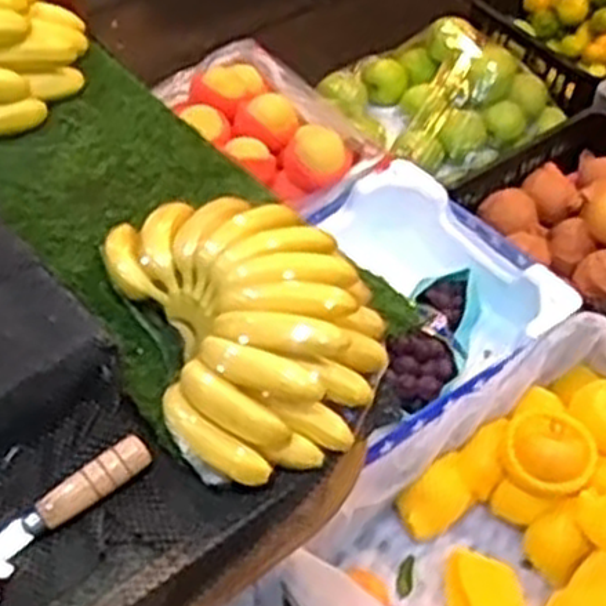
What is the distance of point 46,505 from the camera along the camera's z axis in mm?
688

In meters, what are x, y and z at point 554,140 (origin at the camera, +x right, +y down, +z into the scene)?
(0.450, -0.292, 1.848)

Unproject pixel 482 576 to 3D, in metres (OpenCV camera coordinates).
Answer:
(0.209, 0.319, 1.187)

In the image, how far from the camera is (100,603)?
0.663 metres

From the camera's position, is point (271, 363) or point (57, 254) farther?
point (57, 254)

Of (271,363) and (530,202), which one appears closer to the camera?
(271,363)

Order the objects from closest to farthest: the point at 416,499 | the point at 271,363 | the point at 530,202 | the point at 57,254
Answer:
the point at 271,363
the point at 57,254
the point at 416,499
the point at 530,202

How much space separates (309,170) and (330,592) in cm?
65.8

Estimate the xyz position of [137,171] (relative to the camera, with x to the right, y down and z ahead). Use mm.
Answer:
(-156, -123, 951)

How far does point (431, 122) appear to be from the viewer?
1.760m

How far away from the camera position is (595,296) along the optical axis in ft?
5.239

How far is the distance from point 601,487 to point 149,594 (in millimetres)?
692

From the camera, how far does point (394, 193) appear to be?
4.812 ft

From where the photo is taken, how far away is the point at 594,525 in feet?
3.809

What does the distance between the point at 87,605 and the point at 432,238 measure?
92.4 centimetres

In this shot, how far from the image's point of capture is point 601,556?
1.148 meters

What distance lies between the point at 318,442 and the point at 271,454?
0.115ft

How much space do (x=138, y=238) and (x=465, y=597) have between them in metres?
0.597

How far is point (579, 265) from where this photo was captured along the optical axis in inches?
64.32

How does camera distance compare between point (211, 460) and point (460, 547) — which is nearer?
point (211, 460)

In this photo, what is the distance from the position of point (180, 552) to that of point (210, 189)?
36.9cm

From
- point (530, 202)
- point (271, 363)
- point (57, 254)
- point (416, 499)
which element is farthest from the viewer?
point (530, 202)

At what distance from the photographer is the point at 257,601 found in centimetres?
109.6
